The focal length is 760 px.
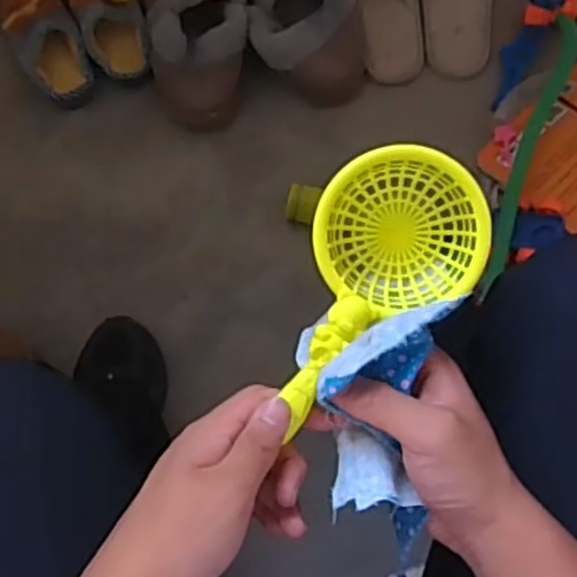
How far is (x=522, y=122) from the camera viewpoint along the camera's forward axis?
3.084 ft

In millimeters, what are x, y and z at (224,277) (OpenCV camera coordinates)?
(-81, -12, 960)

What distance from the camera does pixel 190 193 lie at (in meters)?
0.938

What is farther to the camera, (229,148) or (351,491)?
(229,148)

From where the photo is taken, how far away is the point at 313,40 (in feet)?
3.076

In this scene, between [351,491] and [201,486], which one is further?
[351,491]

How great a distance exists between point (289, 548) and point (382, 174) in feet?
2.029

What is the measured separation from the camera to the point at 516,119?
0.946 m

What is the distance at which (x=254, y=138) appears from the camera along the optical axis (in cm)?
98.3

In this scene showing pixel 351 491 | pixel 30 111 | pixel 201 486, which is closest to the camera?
pixel 201 486

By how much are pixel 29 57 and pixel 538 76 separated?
2.025 feet

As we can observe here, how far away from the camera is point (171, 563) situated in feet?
1.108

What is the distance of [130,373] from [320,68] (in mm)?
448

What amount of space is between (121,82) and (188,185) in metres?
0.155

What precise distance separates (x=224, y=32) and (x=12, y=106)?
0.280 m

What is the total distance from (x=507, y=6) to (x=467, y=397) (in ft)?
2.470

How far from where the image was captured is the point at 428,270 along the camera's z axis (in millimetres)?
412

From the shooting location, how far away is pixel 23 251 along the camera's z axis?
911mm

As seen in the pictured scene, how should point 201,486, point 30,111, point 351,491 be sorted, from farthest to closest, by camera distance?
point 30,111, point 351,491, point 201,486

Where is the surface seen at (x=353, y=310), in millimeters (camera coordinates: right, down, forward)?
(33, 12, 385)

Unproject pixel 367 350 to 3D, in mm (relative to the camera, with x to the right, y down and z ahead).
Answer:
(38, 31, 370)

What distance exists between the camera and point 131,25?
936 mm
